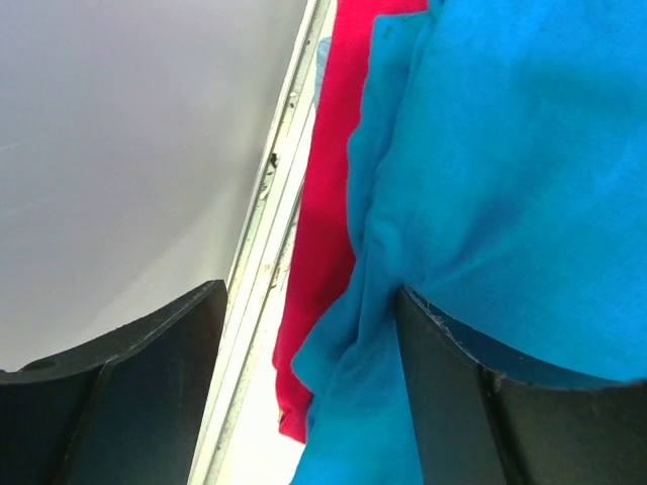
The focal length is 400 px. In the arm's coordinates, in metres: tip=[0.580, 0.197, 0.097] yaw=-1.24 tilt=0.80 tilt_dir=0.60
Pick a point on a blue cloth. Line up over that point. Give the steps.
Blue cloth: at (497, 194)
Where the gripper would land: (327, 278)
Gap right in the image ≈ 0.067 m
Gap up in the image ≈ 0.037 m
Image right, in the arm's axes = (cos(yaw), sin(yaw)) = (cos(-1.24), sin(-1.24)) = (0.325, -0.946)
Image up, in the arm's axes = (-sin(yaw), cos(yaw)) = (0.946, 0.325)
Move = gap right * image right + gap up * image up = 0.067 * (0.325, -0.946) + 0.037 * (0.946, 0.325) = (0.057, -0.051) m
Goal = tip + move = (0.580, 0.197) + (0.057, -0.051) = (0.637, 0.146) m
Distance to move = sqrt(0.057^2 + (-0.051)^2) = 0.076 m
Lined up before the move (within 0.02 m)? 0.076 >= 0.02, so no
